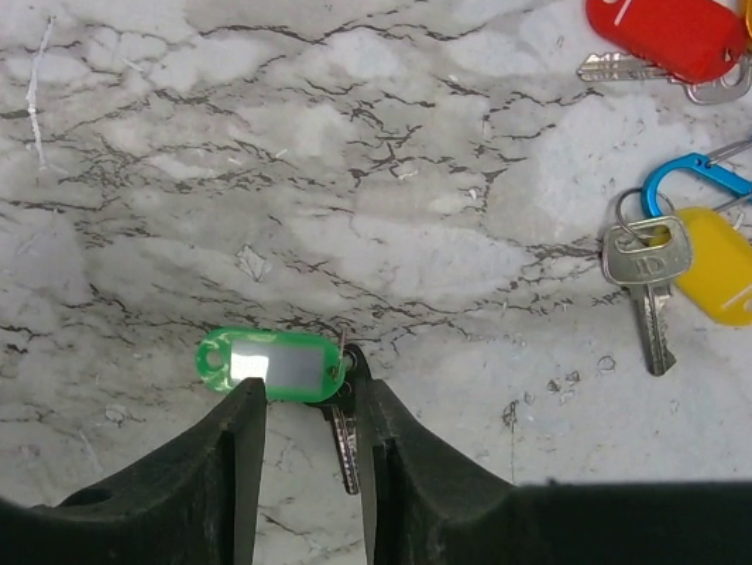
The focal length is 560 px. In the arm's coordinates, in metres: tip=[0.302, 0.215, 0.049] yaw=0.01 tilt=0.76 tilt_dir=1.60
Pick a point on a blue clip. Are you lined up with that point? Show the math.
Blue clip: at (748, 191)
Going straight down, the gripper lands at: (314, 366)
Error right in the image ≈ 0.135 m
Error up in the image ≈ 0.055 m
Image right, in the arm's axes = (cos(yaw), sin(yaw)) = (cos(0.01), sin(0.01)) = (1.000, 0.010)
Image up, in the arm's axes = (-sin(yaw), cos(yaw)) = (-0.010, 1.000)
Move = error right · image right + error up · image up = 0.135 · (1.000, 0.010) + 0.055 · (-0.010, 1.000) = (0.134, 0.056) m
New position = tip + move = (0.302, 0.215) + (0.134, 0.056) = (0.436, 0.271) m
Distance to move = √(0.134² + 0.056²) = 0.145 m
Lined up (within 0.02 m)? 0.145 ≥ 0.02, so no
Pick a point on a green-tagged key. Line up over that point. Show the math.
Green-tagged key: at (299, 367)
Going straight down, the gripper lands at: (314, 366)
Error right in the image ≈ -0.005 m
Error up in the image ≈ 0.000 m
Image right, in the arm's axes = (cos(yaw), sin(yaw)) = (cos(0.01), sin(0.01)) = (1.000, 0.010)
Image up, in the arm's axes = (-sin(yaw), cos(yaw)) = (-0.010, 1.000)
Move = error right · image right + error up · image up = -0.005 · (1.000, 0.010) + 0.000 · (-0.010, 1.000) = (-0.005, 0.000) m
New position = tip + move = (0.302, 0.215) + (-0.005, 0.000) = (0.297, 0.215) m
Distance to move = √((-0.005)² + 0.000²) = 0.005 m
Lined up before moving (within 0.02 m)? 0.005 < 0.02, so yes
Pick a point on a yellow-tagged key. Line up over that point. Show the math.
Yellow-tagged key: at (732, 283)
Going straight down, the gripper lands at: (314, 366)
Error right in the image ≈ 0.132 m
Error up in the image ≈ 0.027 m
Image right, in the arm's axes = (cos(yaw), sin(yaw)) = (cos(0.01), sin(0.01)) = (1.000, 0.010)
Image up, in the arm's axes = (-sin(yaw), cos(yaw)) = (-0.010, 1.000)
Move = error right · image right + error up · image up = 0.132 · (1.000, 0.010) + 0.027 · (-0.010, 1.000) = (0.132, 0.028) m
New position = tip + move = (0.302, 0.215) + (0.132, 0.028) = (0.434, 0.243) m
Distance to move = √(0.132² + 0.028²) = 0.135 m
Lined up before moving (within 0.02 m)? 0.135 ≥ 0.02, so no
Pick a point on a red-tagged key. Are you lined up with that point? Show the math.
Red-tagged key: at (660, 20)
Going straight down, the gripper lands at: (314, 366)
Error right in the image ≈ 0.104 m
Error up in the image ≈ 0.105 m
Image right, in the arm's axes = (cos(yaw), sin(yaw)) = (cos(0.01), sin(0.01)) = (1.000, 0.010)
Image up, in the arm's axes = (-sin(yaw), cos(yaw)) = (-0.010, 1.000)
Move = error right · image right + error up · image up = 0.104 · (1.000, 0.010) + 0.105 · (-0.010, 1.000) = (0.103, 0.106) m
New position = tip + move = (0.302, 0.215) + (0.103, 0.106) = (0.405, 0.321) m
Distance to move = √(0.103² + 0.106²) = 0.148 m
Lined up (within 0.02 m)? 0.148 ≥ 0.02, so no
